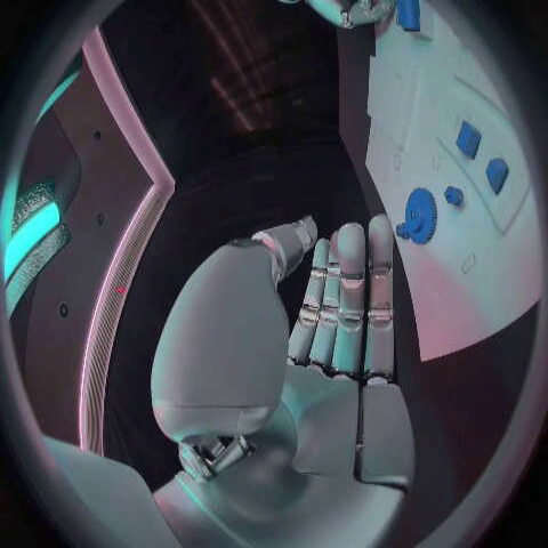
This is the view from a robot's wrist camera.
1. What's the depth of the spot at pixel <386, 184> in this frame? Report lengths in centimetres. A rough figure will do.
That's 24cm.
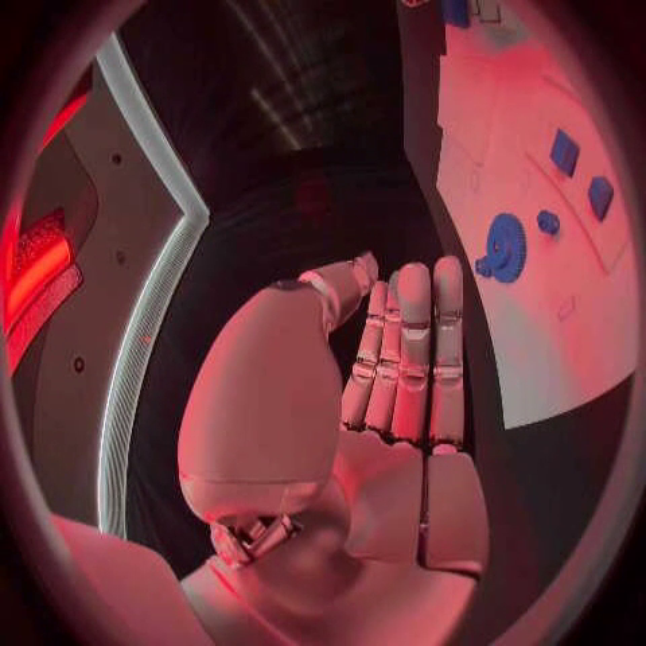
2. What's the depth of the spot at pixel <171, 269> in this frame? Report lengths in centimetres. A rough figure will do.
That's 114cm.
